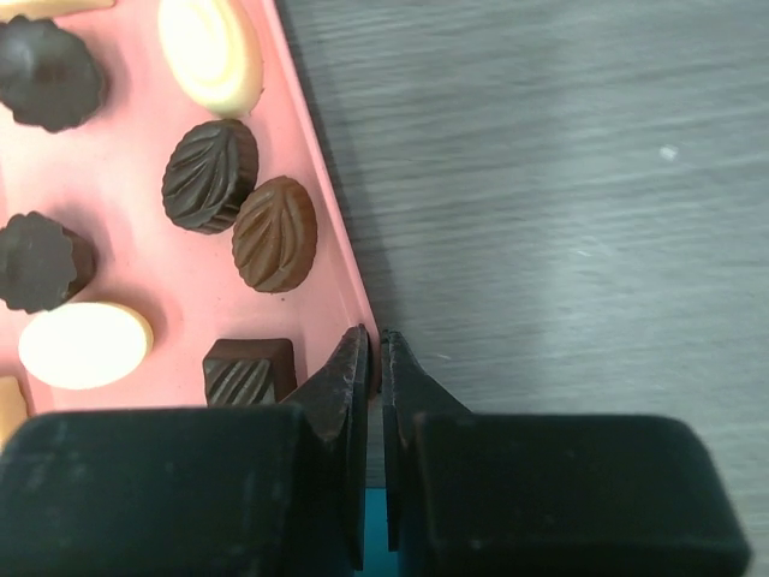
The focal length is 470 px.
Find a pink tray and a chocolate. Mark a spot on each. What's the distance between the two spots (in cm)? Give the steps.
Pink tray: pixel (91, 177), depth ≈ 15.1 cm
Chocolate: pixel (212, 168), depth ≈ 13.4 cm
Gap in the image plane ≈ 4.5 cm
Depth gap = 15.1 - 13.4 = 1.7 cm
Straight-line distance = √(gap in the image plane² + depth gap²) = √(4.5² + 1.7²) = 4.8 cm
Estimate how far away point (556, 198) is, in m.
0.14
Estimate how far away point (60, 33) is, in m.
0.13
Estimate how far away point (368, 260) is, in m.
0.15
